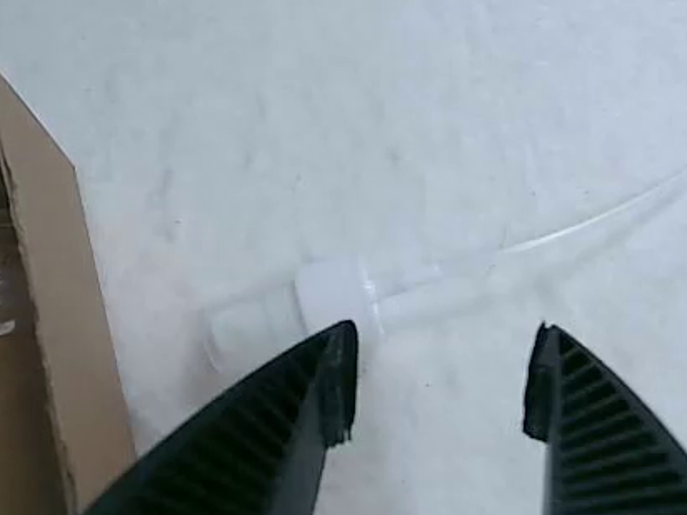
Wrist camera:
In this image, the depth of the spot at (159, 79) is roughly 25.7 cm.
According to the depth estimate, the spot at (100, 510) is 9.3 cm from the camera.
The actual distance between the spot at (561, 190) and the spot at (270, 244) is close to 8.7 cm.
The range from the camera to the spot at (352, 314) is 20.6 cm.
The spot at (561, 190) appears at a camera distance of 21.9 cm.
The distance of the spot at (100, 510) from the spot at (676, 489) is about 7.1 cm.
